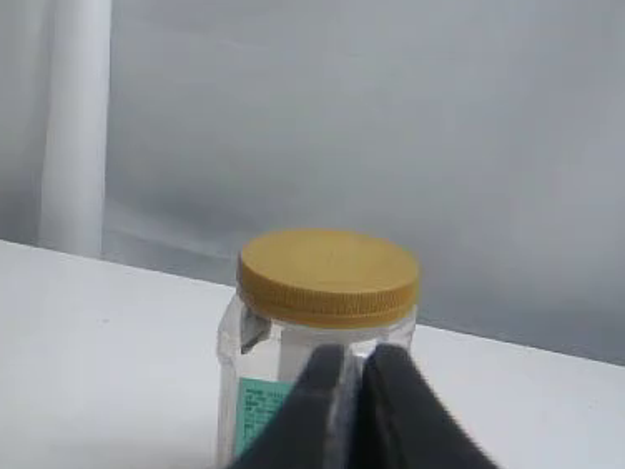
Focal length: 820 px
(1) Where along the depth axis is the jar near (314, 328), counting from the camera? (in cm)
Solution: 38.7 cm.
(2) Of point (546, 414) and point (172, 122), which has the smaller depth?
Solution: Point (546, 414).
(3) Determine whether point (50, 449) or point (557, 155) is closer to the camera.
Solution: Point (50, 449).
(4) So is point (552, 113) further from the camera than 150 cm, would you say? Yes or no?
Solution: No.
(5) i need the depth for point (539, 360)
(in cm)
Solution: 70.7 cm.
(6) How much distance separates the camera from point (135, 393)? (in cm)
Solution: 59.4 cm.
